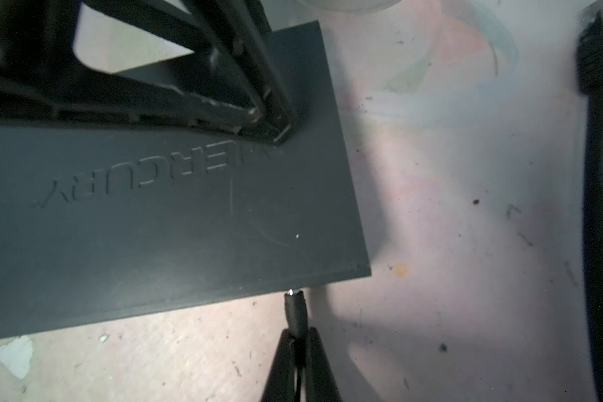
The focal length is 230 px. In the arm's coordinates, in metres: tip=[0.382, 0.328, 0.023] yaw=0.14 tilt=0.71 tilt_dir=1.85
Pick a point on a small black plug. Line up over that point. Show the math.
Small black plug: pixel (295, 310)
Going straight down, the gripper lands at: (296, 335)
Gap right in the picture ≈ 0.002 m
Gap up in the picture ≈ 0.012 m
Picture right, in the arm's axes = (cos(yaw), sin(yaw)) = (cos(0.14), sin(0.14)) = (0.990, 0.140)
Picture up, in the arm's axes = (-sin(yaw), cos(yaw)) = (-0.140, 0.990)
Move = gap right × picture right + gap up × picture up = 0.002 × (0.990, 0.140) + 0.012 × (-0.140, 0.990) = (0.000, 0.012) m
Goal = tip + move = (0.382, 0.328) + (0.000, 0.012) = (0.382, 0.340) m
Distance to move = √(0.000² + 0.012²) = 0.012 m
Already lined up (within 0.02 m)? 0.012 < 0.02, so yes
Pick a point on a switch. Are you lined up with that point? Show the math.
Switch: pixel (178, 226)
Going straight down, the gripper lands at: (296, 335)
Gap right in the picture ≈ -0.047 m
Gap up in the picture ≈ 0.043 m
Picture right, in the arm's axes = (cos(yaw), sin(yaw)) = (cos(0.14), sin(0.14)) = (0.990, 0.140)
Picture up, in the arm's axes = (-sin(yaw), cos(yaw)) = (-0.140, 0.990)
Move = gap right × picture right + gap up × picture up = -0.047 × (0.990, 0.140) + 0.043 × (-0.140, 0.990) = (-0.053, 0.036) m
Goal = tip + move = (0.382, 0.328) + (-0.053, 0.036) = (0.329, 0.364) m
Distance to move = √((-0.053)² + 0.036²) = 0.064 m
Lined up (within 0.02 m)? 0.064 ≥ 0.02, so no
